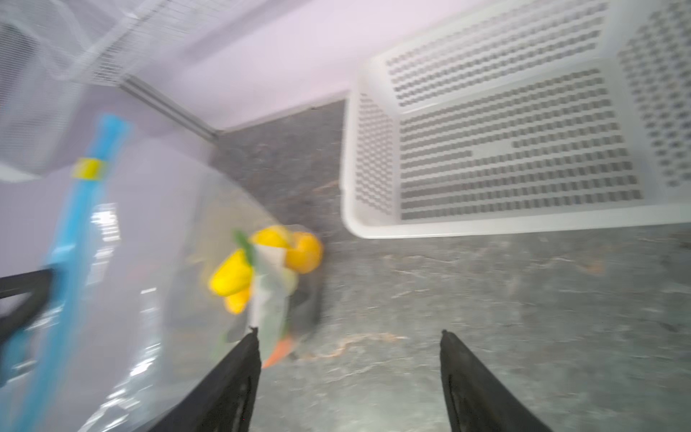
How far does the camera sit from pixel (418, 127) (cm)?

41.3 cm

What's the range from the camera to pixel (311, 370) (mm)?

371 mm

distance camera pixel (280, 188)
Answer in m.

0.532 m

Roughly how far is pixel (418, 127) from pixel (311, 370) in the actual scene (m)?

0.404 m

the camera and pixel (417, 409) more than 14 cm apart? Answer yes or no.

yes

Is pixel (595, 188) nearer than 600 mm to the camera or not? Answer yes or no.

yes

